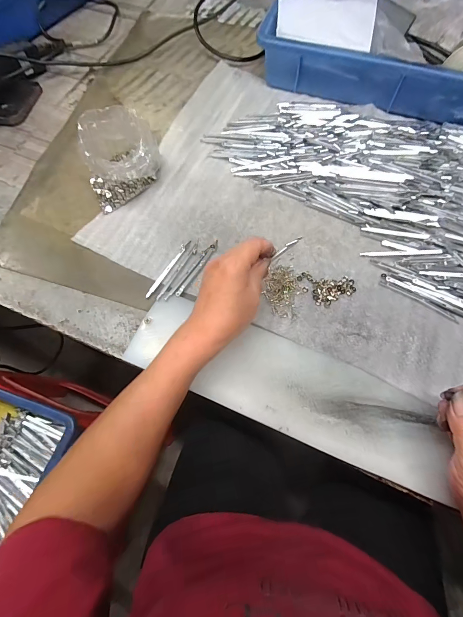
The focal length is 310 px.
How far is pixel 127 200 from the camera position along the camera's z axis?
1.412 feet

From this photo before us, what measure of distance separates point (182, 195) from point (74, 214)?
0.151 meters

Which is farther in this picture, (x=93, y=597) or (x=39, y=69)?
(x=39, y=69)

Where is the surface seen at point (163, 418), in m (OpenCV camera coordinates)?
(-0.059, 0.095, 0.272)

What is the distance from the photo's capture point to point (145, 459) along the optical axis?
0.267 m

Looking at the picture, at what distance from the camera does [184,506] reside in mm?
356

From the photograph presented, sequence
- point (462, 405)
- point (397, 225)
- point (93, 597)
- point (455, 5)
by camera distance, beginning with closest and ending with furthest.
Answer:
point (93, 597) < point (462, 405) < point (397, 225) < point (455, 5)

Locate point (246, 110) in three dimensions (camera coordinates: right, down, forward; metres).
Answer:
(0.023, -0.315, 0.499)

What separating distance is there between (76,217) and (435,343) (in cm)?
47.6

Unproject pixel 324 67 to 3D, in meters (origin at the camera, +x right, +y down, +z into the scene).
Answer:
(0.135, -0.352, 0.459)

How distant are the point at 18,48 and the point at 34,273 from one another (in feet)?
1.272

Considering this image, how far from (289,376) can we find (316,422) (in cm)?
5.2

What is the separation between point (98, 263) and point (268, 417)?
0.280 metres

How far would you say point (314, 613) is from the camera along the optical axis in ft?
0.722

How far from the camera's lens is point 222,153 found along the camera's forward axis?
1.530 ft

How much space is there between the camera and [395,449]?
30.2 cm

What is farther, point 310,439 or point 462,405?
point 310,439

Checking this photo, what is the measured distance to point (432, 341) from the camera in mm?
350

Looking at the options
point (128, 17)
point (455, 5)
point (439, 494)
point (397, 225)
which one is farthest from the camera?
point (128, 17)

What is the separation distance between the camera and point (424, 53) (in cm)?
46.8

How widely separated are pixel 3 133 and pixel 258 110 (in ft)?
1.313

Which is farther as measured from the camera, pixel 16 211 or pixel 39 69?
pixel 39 69

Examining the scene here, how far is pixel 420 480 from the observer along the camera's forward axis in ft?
0.969
